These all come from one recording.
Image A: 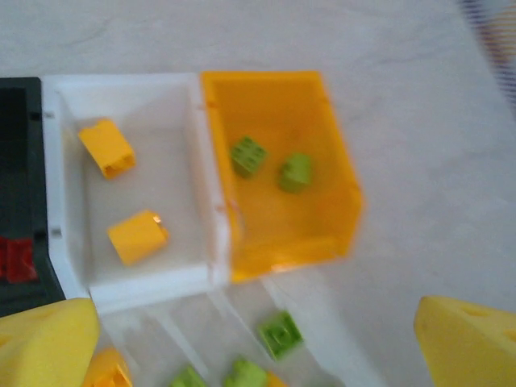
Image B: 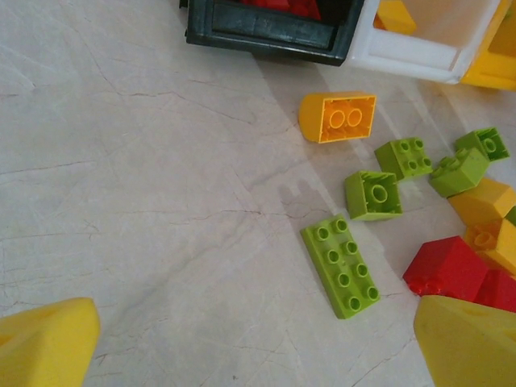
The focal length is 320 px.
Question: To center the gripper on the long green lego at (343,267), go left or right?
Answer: Right

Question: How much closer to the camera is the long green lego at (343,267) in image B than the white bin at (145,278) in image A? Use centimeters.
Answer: 3.4 cm

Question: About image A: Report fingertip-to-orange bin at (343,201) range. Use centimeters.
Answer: 21.5 cm

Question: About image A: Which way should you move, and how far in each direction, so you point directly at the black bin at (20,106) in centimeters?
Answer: 18.4 cm to the left, 2.7 cm up

